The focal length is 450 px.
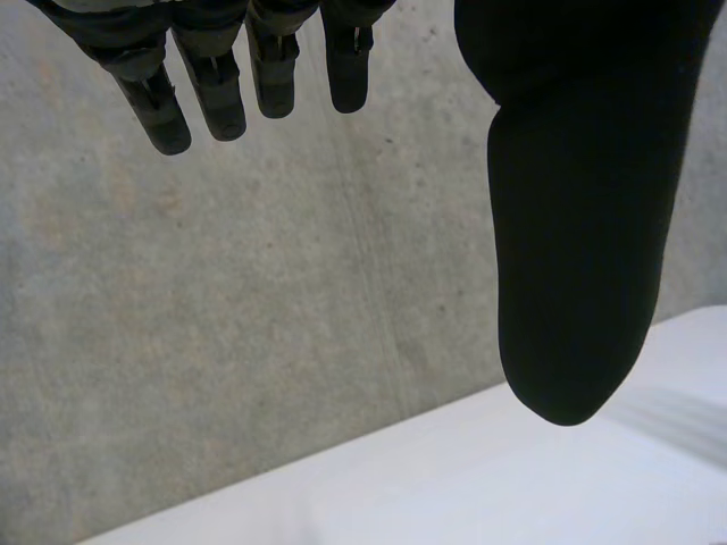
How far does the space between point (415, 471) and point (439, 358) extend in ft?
0.662

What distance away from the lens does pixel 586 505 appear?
1.410 feet

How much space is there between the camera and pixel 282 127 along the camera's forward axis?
0.631 meters

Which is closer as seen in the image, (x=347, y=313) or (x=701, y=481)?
(x=701, y=481)

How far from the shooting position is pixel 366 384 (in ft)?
2.251

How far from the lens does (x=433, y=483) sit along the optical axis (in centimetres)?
52.8

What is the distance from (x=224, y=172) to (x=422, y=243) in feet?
1.015

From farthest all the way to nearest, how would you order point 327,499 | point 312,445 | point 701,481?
1. point 312,445
2. point 327,499
3. point 701,481

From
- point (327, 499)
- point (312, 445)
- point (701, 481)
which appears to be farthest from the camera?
point (312, 445)

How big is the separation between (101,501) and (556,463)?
0.586 m

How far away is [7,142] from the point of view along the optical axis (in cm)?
54.3

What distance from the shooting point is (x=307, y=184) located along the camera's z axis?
2.117 ft

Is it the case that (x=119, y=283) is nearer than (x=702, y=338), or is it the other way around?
(x=119, y=283)

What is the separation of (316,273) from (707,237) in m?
0.766

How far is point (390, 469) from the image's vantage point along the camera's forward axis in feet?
1.904

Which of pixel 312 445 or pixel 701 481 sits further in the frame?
pixel 312 445

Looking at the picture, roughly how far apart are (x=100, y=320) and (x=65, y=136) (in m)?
0.239

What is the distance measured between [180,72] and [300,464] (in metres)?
0.572

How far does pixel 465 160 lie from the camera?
0.710 meters

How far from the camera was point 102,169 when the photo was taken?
0.572 m

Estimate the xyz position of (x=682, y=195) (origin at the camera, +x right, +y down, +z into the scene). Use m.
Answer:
(0.601, -0.153, 0.837)

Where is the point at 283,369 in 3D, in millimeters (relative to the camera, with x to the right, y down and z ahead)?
(-118, 136, 651)

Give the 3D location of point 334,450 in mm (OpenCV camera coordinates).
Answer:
(-45, 261, 667)
